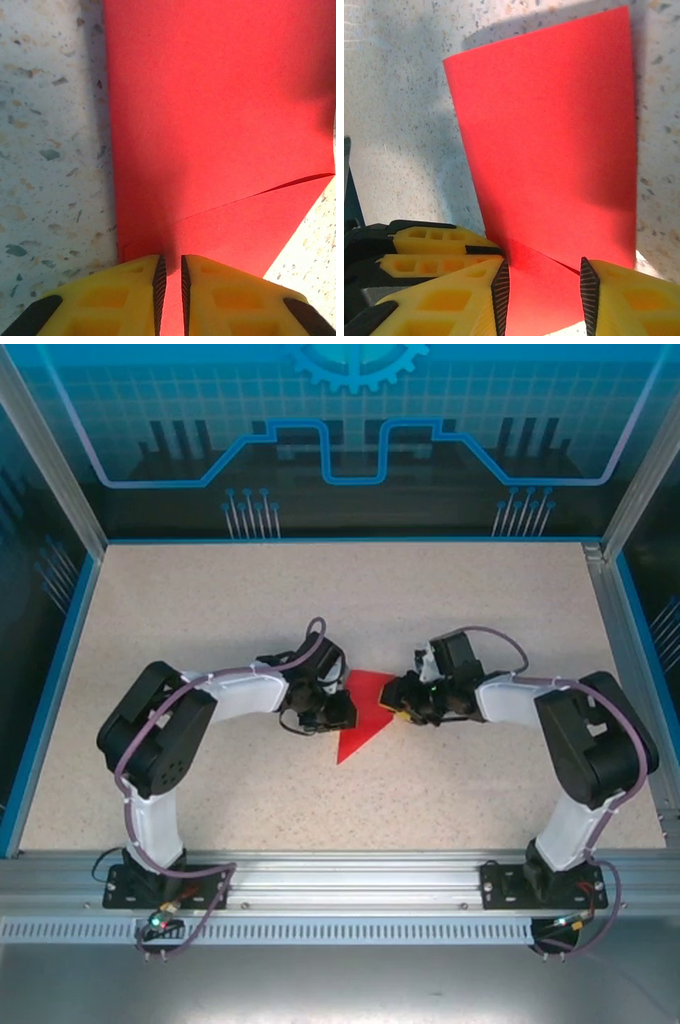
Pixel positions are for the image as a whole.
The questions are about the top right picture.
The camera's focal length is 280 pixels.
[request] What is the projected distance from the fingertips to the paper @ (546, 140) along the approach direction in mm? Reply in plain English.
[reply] Only counting the approach direction, the paper @ (546, 140) is forward of the fingertip plane by 38 mm.
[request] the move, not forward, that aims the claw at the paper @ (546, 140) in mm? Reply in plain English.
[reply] Aiming the tool tip at the paper @ (546, 140) without moving forward requires 1 mm to the right and 33 mm up.
